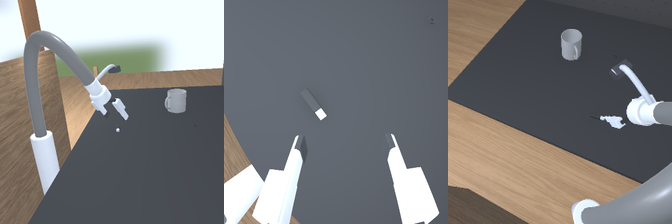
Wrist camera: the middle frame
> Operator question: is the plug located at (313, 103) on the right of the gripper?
Nope.
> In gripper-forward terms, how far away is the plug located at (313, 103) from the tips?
Roughly 8.3 cm.
